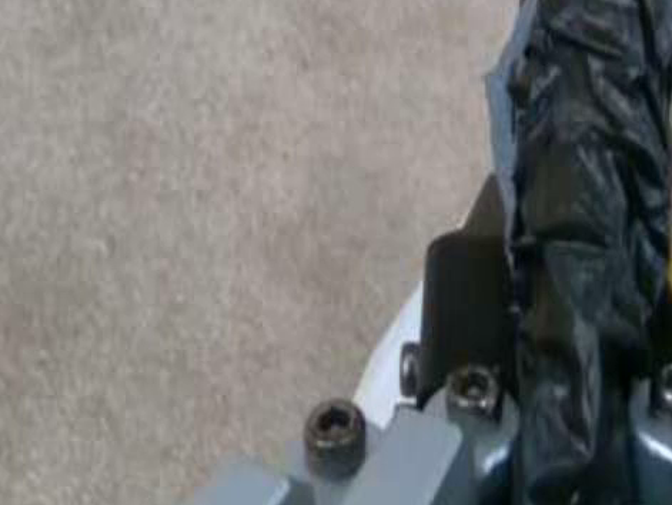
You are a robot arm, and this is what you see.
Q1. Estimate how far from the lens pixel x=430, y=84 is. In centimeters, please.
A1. 57.9 centimeters

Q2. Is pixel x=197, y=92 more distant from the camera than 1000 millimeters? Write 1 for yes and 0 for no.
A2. 0

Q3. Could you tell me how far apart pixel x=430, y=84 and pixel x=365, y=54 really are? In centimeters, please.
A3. 5.7 centimeters

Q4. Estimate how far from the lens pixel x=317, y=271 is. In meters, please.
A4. 0.496 meters

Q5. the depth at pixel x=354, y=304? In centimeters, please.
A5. 49.6 centimeters

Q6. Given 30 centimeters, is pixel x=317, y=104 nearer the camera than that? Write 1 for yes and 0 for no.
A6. 0

